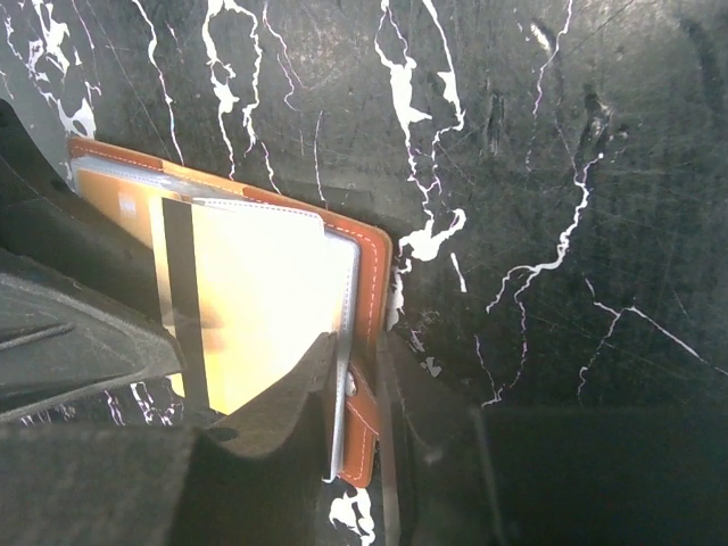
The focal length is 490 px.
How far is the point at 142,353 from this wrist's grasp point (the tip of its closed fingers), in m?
0.062

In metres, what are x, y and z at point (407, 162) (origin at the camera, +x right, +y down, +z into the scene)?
(0.012, -0.029, 0.130)

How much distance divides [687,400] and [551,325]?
34mm

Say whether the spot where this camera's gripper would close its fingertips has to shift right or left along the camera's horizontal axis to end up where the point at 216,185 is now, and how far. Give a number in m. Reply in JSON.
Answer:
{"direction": "left", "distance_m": 0.044}

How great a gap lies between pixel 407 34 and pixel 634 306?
0.271 ft

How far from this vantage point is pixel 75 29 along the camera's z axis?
7.44 inches

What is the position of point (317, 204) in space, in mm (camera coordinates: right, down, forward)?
(-14, -21, 152)

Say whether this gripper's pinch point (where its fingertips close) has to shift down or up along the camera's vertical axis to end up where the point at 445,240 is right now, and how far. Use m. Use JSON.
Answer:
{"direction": "up", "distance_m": 0.028}

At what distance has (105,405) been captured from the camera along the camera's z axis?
1.001 feet

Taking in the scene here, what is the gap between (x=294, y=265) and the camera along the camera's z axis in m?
0.148

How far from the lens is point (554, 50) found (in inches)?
4.03

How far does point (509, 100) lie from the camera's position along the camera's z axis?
11.1 centimetres

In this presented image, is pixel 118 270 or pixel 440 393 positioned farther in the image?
pixel 118 270

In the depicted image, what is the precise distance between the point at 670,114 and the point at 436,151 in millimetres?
51

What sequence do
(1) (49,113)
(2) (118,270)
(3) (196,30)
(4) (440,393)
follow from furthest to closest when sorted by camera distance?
(1) (49,113) → (2) (118,270) → (3) (196,30) → (4) (440,393)

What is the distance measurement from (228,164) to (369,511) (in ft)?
0.465

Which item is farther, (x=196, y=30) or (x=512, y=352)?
(x=196, y=30)

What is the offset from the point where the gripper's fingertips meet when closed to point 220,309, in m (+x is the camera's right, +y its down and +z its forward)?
(-0.042, -0.006, 0.022)

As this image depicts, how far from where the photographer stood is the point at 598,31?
97mm

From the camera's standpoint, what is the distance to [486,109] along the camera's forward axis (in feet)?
0.375

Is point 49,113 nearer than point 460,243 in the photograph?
No

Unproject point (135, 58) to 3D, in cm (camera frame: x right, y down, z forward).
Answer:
(-8.1, -7.6, 17.5)

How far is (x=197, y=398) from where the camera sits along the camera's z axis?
199mm

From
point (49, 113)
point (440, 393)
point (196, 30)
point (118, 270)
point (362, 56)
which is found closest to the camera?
point (440, 393)

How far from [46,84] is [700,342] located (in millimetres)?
257

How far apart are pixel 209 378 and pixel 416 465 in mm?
142

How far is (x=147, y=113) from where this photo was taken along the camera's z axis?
18.2cm
